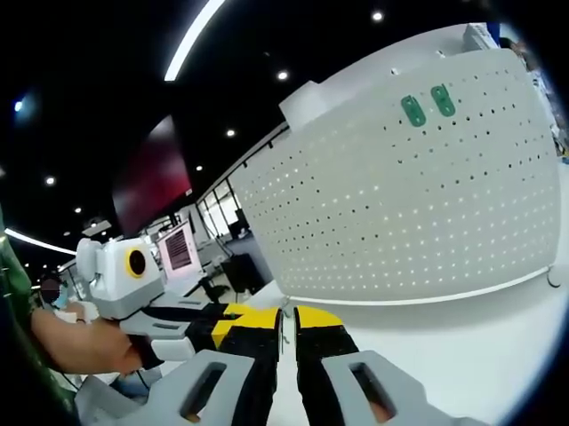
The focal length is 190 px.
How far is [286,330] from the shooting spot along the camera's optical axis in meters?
0.370

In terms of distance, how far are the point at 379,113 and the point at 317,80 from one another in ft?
9.905

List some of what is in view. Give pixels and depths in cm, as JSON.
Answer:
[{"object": "small lit monitor", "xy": [177, 249], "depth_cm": 75.7}, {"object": "reddish dark screen", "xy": [151, 173], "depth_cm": 60.4}]

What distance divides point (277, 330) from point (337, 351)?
3.4 centimetres

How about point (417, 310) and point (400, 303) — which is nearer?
point (417, 310)

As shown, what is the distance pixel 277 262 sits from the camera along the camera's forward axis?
1.587 ft

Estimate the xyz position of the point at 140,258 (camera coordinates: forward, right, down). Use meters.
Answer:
(0.132, -0.135, 0.036)

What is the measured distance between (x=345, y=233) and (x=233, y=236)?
2.863m

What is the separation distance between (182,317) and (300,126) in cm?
296.7

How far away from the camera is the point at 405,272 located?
269mm

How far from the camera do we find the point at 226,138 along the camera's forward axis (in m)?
3.562

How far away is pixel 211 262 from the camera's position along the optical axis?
163.78 inches

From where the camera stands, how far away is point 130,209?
2.183 feet

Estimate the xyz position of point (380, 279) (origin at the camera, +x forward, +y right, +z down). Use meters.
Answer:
(0.308, 0.172, 0.111)

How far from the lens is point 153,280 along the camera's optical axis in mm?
143

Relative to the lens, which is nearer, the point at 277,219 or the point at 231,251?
the point at 277,219

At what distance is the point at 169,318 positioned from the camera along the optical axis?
12.4 centimetres
